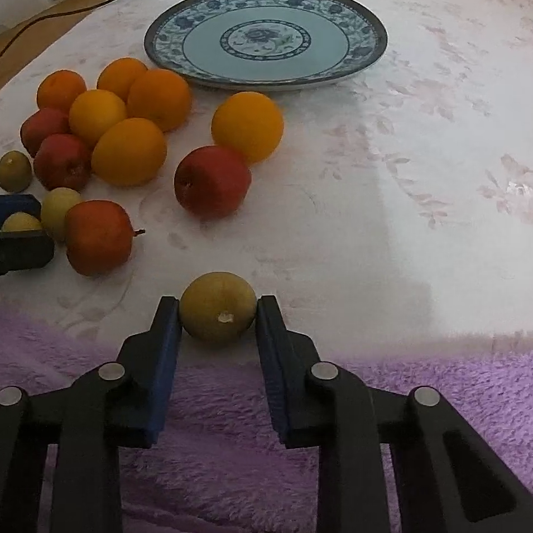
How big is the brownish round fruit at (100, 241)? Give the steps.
Actual size ≈ 3.0 cm
Edges: (97, 200), (103, 273)
Size in the image = √((103 - 97)² + (273 - 200)²) = 73 px
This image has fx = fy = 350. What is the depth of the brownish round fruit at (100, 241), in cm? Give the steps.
Distance = focal length · actual size / size in the image = 350 · 3.0 / 73 = 14.4 cm
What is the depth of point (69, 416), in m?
0.06
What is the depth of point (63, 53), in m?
0.28
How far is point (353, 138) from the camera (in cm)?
17.2
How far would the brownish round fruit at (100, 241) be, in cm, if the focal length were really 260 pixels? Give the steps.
Distance = focal length · actual size / size in the image = 260 · 3.0 / 73 = 10.7 cm
